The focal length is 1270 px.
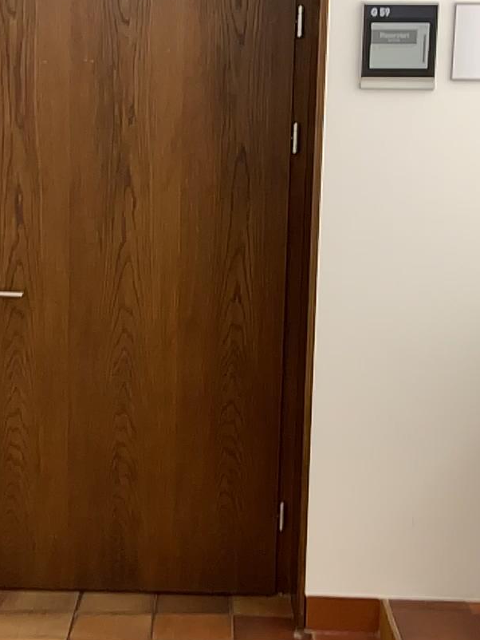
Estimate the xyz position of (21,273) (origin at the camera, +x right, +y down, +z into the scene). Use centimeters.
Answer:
(-70, -15, 404)

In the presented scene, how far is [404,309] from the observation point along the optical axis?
3.81 meters

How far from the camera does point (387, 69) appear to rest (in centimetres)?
368

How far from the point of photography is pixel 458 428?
3.87m

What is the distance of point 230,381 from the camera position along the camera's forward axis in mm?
4114

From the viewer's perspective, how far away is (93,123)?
3.96 metres

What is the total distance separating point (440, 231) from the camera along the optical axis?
3776mm

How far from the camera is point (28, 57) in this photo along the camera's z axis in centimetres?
392

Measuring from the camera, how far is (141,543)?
13.8ft

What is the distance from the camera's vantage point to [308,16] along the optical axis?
3.95m

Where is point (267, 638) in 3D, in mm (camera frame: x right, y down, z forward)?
(81, 963, 3858)
